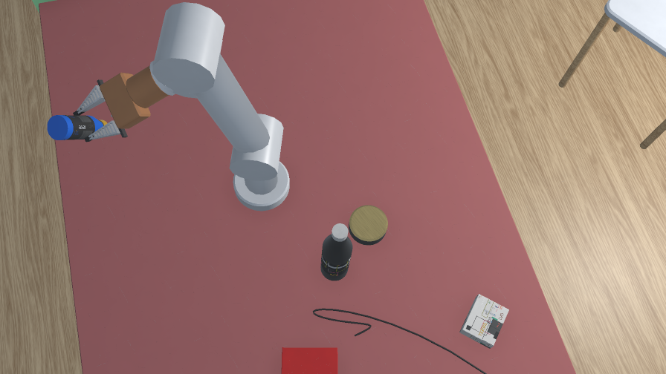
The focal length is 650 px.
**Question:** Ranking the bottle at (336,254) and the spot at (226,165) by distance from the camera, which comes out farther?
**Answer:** the spot at (226,165)

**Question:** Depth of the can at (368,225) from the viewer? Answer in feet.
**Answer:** approx. 4.7 ft

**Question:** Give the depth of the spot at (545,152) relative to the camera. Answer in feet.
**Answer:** approx. 8.0 ft

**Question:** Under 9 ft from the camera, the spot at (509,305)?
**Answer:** yep

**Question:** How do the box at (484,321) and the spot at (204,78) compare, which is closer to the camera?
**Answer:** the spot at (204,78)

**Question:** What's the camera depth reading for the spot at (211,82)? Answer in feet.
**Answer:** approx. 3.3 ft

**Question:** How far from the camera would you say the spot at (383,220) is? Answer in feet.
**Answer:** approx. 4.7 ft

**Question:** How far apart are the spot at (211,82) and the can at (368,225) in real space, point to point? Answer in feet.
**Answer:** approx. 1.8 ft

